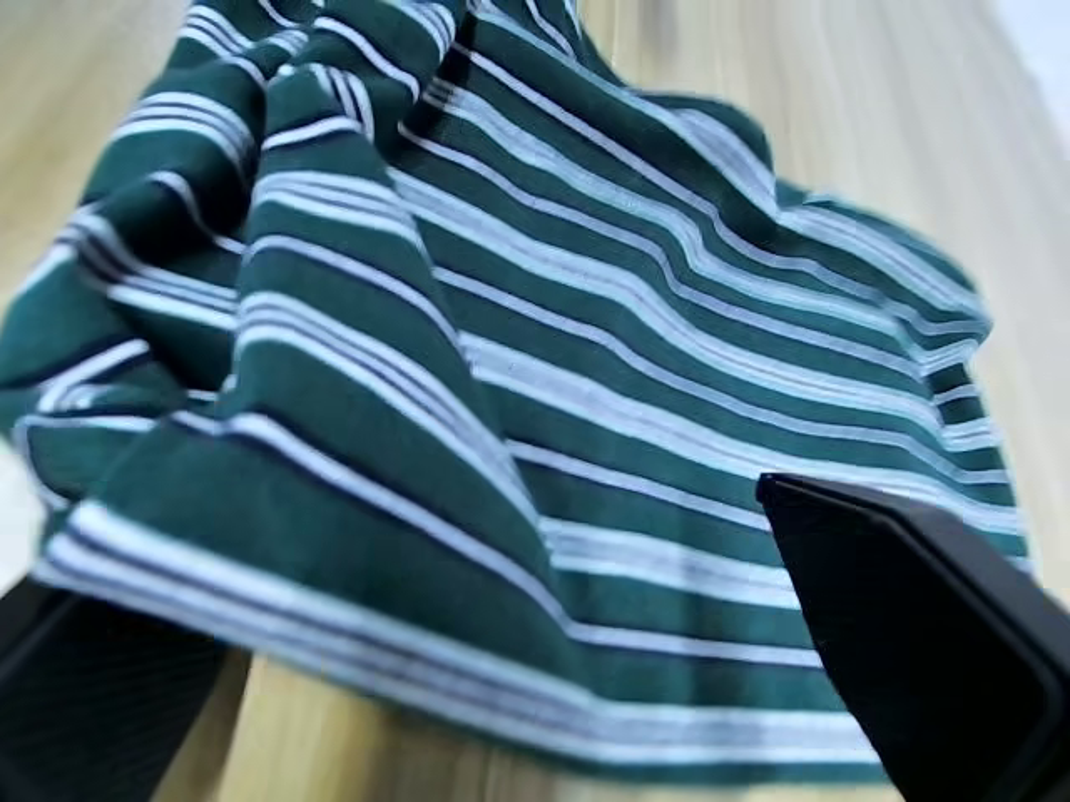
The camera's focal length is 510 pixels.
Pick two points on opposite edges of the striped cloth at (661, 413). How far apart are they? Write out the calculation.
True size ~ 29.8 cm
Edges: (76, 212), (1026, 539)
Size in pixels = sqrt((1026 - 76)**2 + (539 - 212)**2) = 1005 px
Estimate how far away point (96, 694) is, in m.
0.053
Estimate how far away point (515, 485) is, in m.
0.099
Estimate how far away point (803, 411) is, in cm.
16.7
